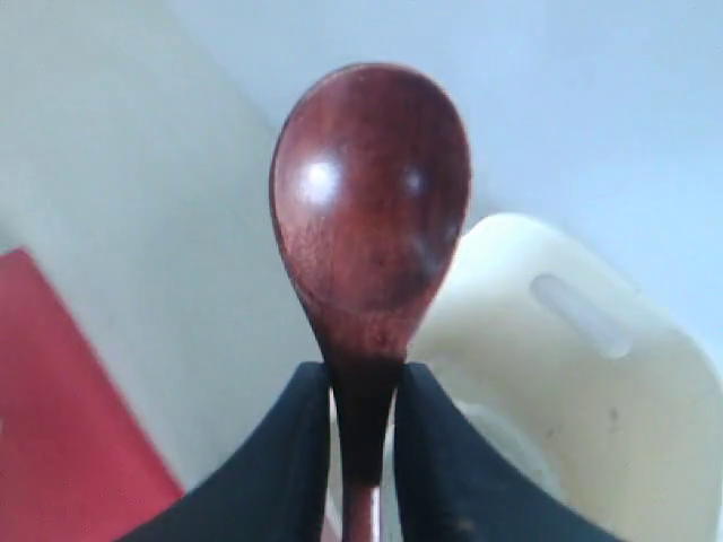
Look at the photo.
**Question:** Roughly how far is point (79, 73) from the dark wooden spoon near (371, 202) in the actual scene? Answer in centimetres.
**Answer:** 47.2

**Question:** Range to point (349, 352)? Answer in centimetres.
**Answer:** 11.8

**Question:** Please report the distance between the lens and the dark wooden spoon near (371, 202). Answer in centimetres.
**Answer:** 11.2

